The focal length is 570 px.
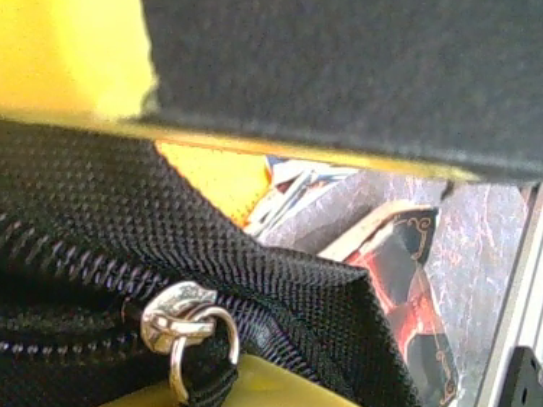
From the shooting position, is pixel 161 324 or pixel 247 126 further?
pixel 161 324

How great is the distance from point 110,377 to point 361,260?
25.7cm

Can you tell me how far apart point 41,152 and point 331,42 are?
49 mm

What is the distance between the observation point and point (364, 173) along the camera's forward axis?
39.1 cm

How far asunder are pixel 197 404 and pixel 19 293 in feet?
0.094

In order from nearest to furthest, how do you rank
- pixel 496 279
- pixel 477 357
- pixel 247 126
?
1. pixel 247 126
2. pixel 477 357
3. pixel 496 279

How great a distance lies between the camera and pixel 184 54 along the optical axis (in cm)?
3.2

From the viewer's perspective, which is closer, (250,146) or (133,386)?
(250,146)

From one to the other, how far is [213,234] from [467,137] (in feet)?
0.179

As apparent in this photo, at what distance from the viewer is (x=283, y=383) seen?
0.081m

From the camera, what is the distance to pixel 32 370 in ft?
0.255

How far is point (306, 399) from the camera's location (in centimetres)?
7.7

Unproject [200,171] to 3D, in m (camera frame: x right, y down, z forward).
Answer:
(-0.034, -0.015, 0.264)

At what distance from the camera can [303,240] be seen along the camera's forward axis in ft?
1.093

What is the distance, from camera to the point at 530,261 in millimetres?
575

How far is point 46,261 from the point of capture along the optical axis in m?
0.073

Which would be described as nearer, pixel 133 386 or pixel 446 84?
pixel 446 84

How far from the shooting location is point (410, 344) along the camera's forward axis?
373 mm

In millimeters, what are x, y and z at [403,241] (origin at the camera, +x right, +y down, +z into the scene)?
(81, 24, 369)

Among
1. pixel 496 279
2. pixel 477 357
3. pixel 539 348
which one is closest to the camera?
pixel 477 357

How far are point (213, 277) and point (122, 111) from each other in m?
0.059

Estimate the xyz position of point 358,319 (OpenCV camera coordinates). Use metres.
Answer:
(0.017, 0.023, 0.116)
